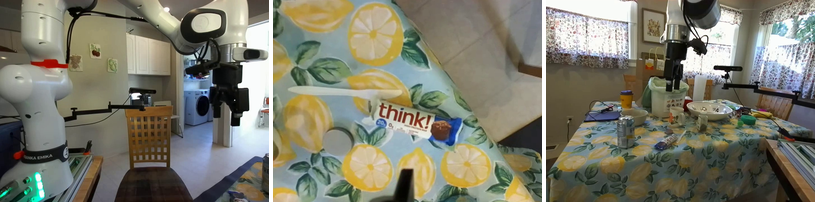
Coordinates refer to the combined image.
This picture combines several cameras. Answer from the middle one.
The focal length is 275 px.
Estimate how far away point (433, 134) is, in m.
0.391
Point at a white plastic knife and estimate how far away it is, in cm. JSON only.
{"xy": [346, 91], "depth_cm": 38.2}
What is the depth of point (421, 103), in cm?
39.4
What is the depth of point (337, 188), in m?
0.432
